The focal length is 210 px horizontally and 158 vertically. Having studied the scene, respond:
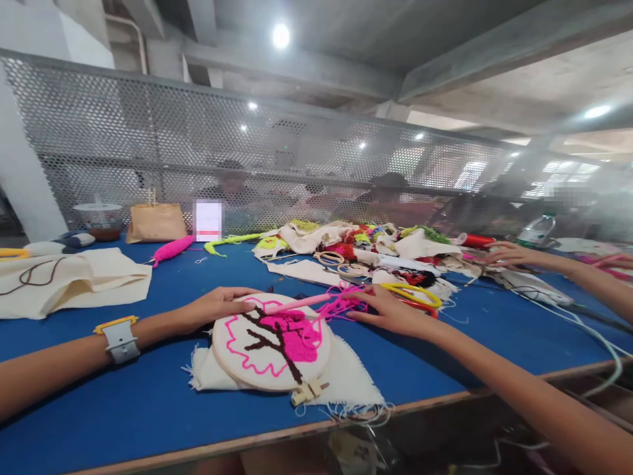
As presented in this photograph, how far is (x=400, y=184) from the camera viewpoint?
1730 mm

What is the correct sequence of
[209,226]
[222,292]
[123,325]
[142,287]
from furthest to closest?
[209,226], [142,287], [222,292], [123,325]

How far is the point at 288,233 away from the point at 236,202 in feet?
2.123

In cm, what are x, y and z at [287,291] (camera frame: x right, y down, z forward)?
(-5.7, 14.0, 40.2)

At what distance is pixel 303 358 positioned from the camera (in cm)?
24.6

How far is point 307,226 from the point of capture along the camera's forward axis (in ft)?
2.336

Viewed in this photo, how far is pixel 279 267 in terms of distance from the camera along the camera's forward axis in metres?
0.507

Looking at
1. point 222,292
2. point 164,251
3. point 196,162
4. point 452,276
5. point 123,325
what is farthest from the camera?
point 196,162

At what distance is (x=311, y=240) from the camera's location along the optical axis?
23.92 inches

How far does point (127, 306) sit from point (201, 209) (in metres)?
0.401

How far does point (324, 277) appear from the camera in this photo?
493 mm

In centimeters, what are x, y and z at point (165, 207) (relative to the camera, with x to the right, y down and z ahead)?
(-42.4, -11.3, 53.1)

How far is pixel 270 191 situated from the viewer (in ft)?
3.790

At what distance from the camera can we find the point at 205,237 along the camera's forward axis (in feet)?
1.943

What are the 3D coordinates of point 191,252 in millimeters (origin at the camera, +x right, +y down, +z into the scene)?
(-334, 52, 511)

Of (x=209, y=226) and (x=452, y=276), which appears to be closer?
(x=209, y=226)

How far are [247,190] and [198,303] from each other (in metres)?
1.015

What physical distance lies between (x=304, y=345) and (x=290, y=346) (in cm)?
1.9

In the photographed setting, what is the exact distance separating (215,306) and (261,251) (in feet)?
1.077

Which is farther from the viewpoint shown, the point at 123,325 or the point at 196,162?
the point at 196,162

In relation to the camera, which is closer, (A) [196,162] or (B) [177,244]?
(B) [177,244]

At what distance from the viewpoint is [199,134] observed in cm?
310.5

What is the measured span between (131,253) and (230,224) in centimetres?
31.6
